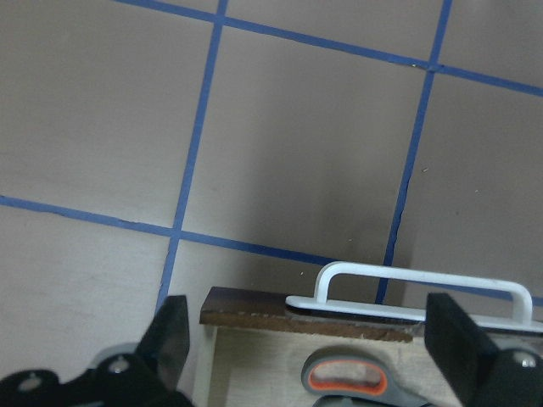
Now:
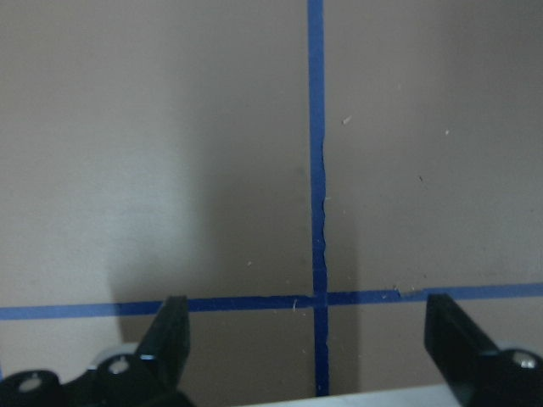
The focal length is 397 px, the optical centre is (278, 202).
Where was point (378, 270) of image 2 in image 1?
[422, 263]
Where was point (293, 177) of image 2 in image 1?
[387, 196]
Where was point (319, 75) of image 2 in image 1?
[415, 143]
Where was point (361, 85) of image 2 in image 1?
[435, 154]
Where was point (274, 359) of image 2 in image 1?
hidden
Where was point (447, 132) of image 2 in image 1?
[475, 192]
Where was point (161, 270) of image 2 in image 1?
[295, 232]
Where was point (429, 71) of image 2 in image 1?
[472, 157]
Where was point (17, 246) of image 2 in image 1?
[212, 196]
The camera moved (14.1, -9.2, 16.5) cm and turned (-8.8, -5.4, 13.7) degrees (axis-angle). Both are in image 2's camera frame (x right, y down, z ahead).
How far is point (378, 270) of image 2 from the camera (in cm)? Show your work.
In image 1: (422, 263)
Lens distortion: small
Corrected for the turn = (422, 263) rotated by (8.8, 5.4, -13.7) degrees = (468, 162)
Disparity in y = 162 - 270 = -108 px
Pixels from centre = 162 - 202 = -40 px
Depth = (focal length * move down - pixels from centre * move ahead) / disparity = (397 * (-9.2) - (-40) * 16.5) / (-108) = (-3652.4 - (-660)) / (-108) = -2992.4 / (-108) = 27.7 cm
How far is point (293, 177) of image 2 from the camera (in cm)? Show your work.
In image 1: (387, 196)
Lens distortion: small
Corrected for the turn = (387, 196) rotated by (8.8, 5.4, -13.7) degrees = (418, 102)
Disparity in x = 418 - 293 = 125 px
Pixels from centre = 418 - 278 = 140 px
Depth = (focal length * move right - pixels from centre * move ahead) / disparity = (397 * 14.1 - 140 * 16.5) / 125 = (5597.7 - 2310) / 125 = 3287.7 / 125 = 26.3 cm
